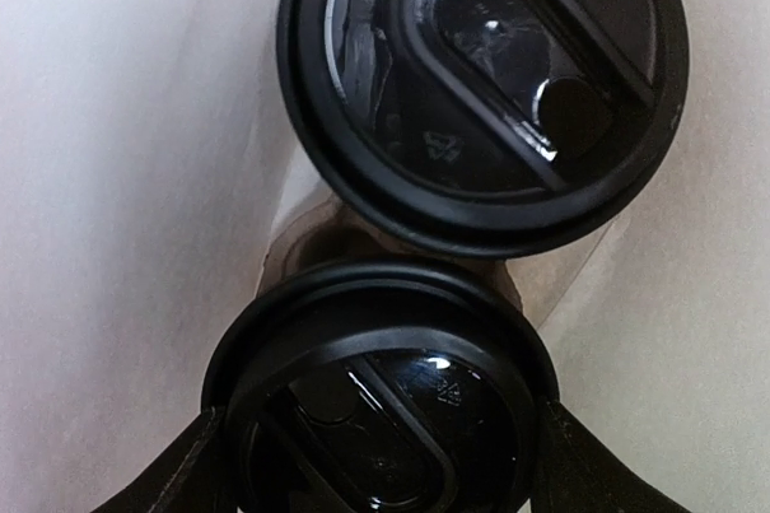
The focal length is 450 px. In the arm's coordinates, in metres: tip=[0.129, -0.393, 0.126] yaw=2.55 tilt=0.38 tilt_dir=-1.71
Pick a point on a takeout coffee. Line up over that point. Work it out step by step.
Takeout coffee: pixel (386, 399)
Spot straight below the gripper: (379, 430)
Error right in the image ≈ 0.003 m
Error up in the image ≈ 0.015 m
Image right, in the arm's axes = (cos(yaw), sin(yaw)) = (cos(2.55), sin(2.55)) = (-0.830, 0.558)
Image up, in the arm's axes = (-sin(yaw), cos(yaw)) = (-0.558, -0.830)
Move = error right * image right + error up * image up = 0.003 * (-0.830, 0.558) + 0.015 * (-0.558, -0.830) = (-0.011, -0.011) m
New position = tip + move = (0.129, -0.393) + (-0.011, -0.011) = (0.118, -0.404) m
Length of the move = sqrt((-0.011)^2 + (-0.011)^2) = 0.016 m
Lined up to begin with (within 0.02 m)? 0.016 < 0.02, so yes
